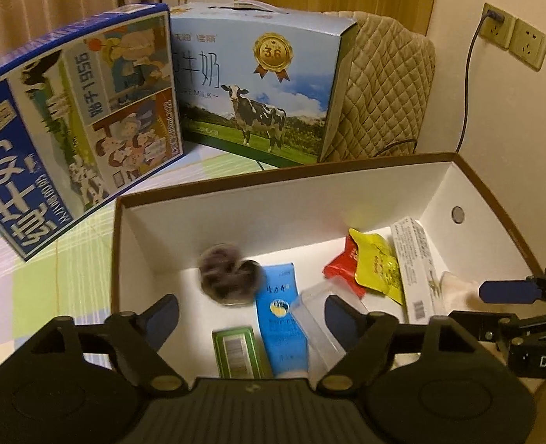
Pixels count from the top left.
How far is the dark fuzzy ball at (x=230, y=275) from the yellow packet at (x=376, y=268)? Reply in plain English.
Best guess: 14.5 centimetres.
depth of the checked tablecloth at (x=45, y=262)
Reply in plain English.
Maybe 27.6 centimetres.
For my depth test, please say which of the blue sachet at (x=281, y=320) and the green carton at (x=238, y=351) is the farther object. Reply in plain English.
My answer is the blue sachet.
